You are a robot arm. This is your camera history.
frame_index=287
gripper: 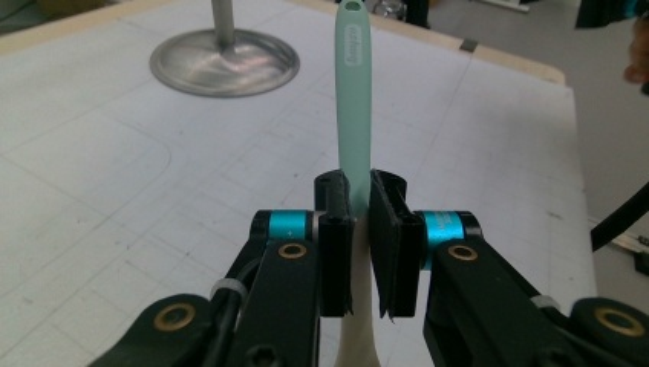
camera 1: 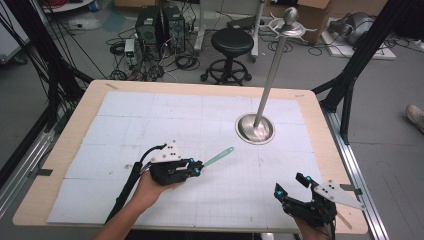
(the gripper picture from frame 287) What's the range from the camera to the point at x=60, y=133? About 244 millimetres from the camera.
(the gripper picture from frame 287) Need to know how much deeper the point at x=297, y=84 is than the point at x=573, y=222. The gap is 90 millimetres.
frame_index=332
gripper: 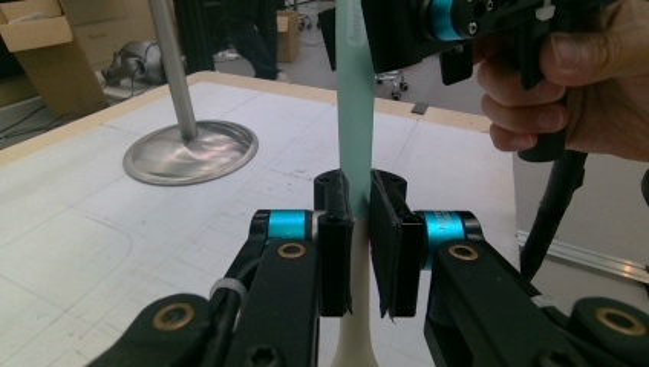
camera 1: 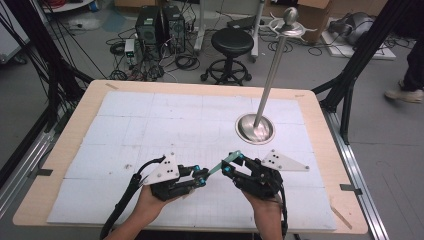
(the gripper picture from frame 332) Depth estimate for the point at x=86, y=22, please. I'd estimate 2343 millimetres.
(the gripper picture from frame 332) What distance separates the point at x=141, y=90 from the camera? Around 2266 millimetres.
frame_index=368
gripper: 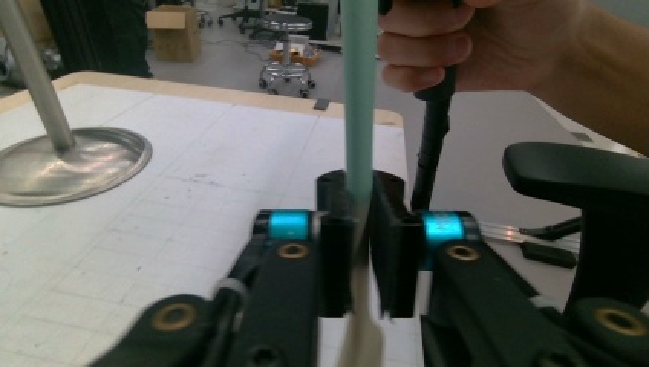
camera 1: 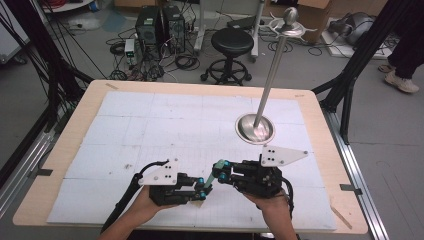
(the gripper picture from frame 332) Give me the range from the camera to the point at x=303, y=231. I'd estimate 74 millimetres.
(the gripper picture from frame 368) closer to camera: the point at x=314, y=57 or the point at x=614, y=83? Closer: the point at x=614, y=83
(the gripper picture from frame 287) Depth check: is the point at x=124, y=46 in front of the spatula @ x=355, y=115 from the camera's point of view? No
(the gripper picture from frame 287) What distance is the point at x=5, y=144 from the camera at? It's 230 millimetres away.
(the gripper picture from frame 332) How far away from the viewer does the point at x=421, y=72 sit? I'd say 2707 millimetres.
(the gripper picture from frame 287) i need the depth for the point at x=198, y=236 I'd estimate 195 millimetres.
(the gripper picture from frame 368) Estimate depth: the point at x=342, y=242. Approximately 76 millimetres.
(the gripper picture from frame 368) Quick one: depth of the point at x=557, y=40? It's roughly 180 millimetres from the lens.
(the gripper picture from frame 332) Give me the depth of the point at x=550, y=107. The depth is 167 millimetres.
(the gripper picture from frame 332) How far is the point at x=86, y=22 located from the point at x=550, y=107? About 3040 millimetres, straight-line.
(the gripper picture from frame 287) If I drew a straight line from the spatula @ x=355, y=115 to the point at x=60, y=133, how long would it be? They're about 249 millimetres apart.
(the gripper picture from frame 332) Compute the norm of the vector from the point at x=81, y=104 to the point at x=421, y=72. About 2387 millimetres apart.
